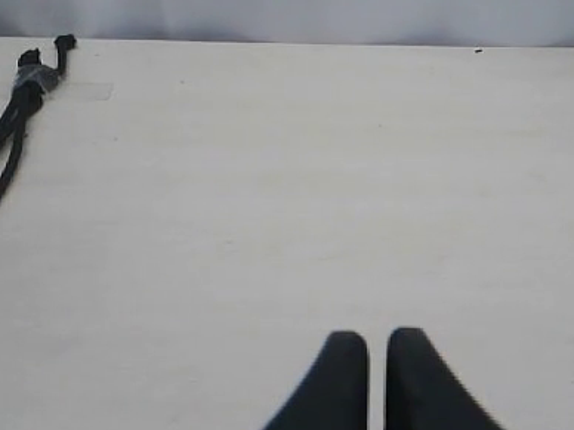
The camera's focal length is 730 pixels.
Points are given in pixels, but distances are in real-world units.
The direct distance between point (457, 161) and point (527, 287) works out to 141 mm.
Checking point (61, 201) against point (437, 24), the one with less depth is point (61, 201).
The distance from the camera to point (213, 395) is 353 mm.
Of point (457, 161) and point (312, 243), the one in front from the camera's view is point (312, 243).
